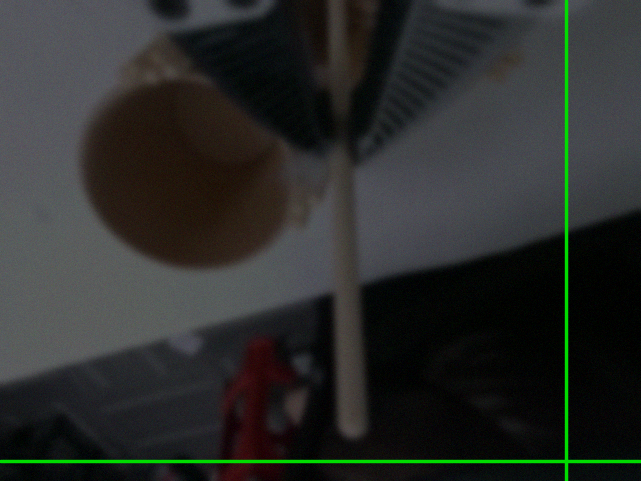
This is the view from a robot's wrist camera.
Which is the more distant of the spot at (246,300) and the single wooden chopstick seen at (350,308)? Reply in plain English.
I think the spot at (246,300).
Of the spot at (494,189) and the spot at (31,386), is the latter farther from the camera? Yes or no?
Yes
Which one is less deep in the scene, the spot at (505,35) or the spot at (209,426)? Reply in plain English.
The closer one is the spot at (505,35).
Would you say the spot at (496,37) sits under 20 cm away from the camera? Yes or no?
Yes
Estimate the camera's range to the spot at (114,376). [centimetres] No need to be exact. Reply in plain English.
That's 156 cm.
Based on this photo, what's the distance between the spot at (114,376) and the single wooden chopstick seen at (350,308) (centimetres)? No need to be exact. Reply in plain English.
168 cm or so.
